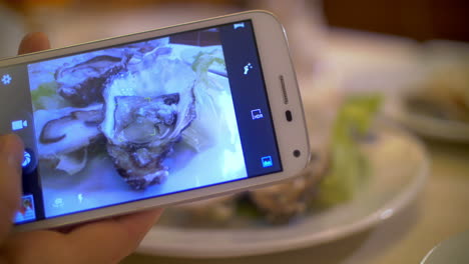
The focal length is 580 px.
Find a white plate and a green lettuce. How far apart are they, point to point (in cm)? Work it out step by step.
White plate: pixel (319, 226), depth ≈ 40.8 cm
Green lettuce: pixel (348, 150), depth ≈ 47.7 cm
Gap in the image plane ≈ 6.2 cm
Depth gap = 47.7 - 40.8 = 6.9 cm
Distance = √(gap in the image plane² + depth gap²) = √(6.2² + 6.9²) = 9.3 cm
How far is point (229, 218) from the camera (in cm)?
43.7
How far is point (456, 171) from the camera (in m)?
0.474
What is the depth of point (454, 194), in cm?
45.0
